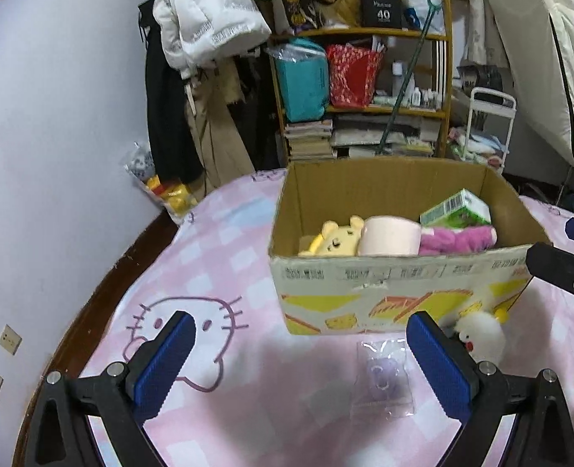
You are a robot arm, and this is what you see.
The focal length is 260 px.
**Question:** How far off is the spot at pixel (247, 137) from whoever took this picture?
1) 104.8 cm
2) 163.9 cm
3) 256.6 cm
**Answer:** 1

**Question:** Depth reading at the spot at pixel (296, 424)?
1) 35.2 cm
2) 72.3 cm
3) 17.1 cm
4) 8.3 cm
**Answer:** 3

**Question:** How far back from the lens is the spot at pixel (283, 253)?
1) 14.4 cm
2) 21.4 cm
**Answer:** 2

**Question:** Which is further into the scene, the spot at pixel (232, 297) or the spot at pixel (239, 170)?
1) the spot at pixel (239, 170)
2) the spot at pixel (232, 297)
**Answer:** 1

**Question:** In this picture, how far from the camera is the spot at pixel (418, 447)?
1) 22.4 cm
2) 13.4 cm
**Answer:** 2

